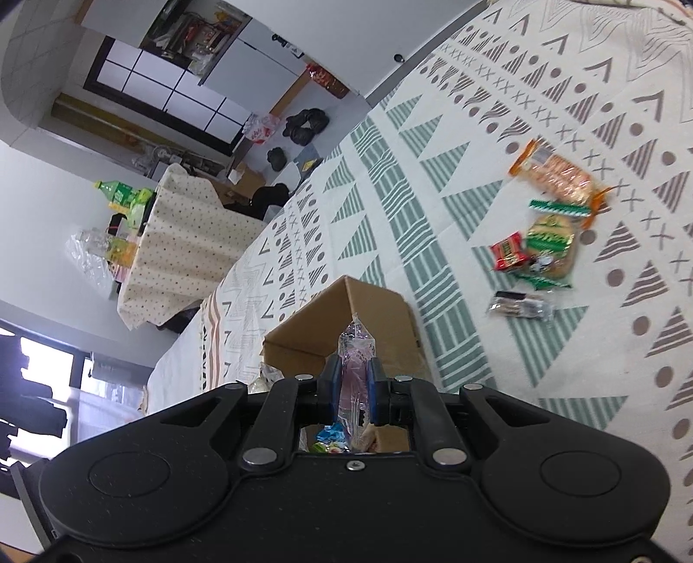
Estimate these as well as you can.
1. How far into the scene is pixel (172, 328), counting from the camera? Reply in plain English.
Pixel (172, 328) sits 148 centimeters from the camera.
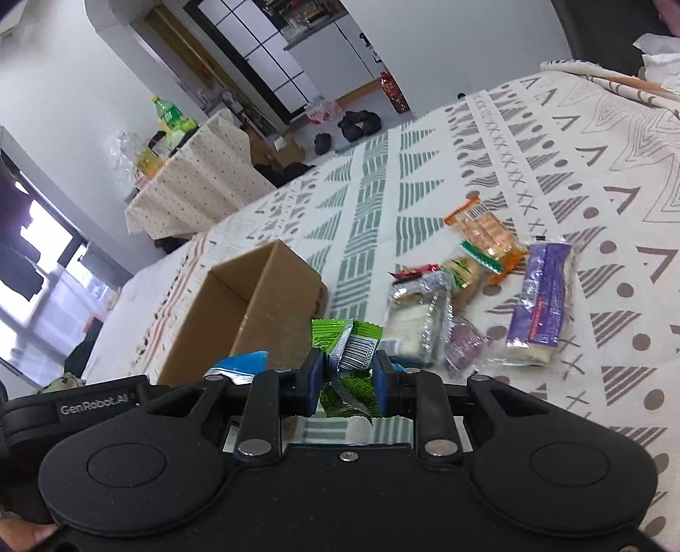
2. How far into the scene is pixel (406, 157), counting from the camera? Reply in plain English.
Pixel (406, 157) sits 49 centimeters from the camera.
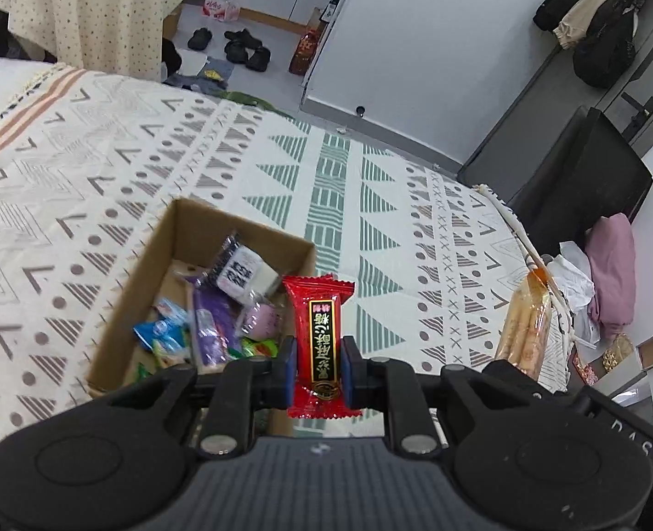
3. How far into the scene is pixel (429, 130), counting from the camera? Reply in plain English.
Pixel (429, 130) sits 159 centimeters from the camera.
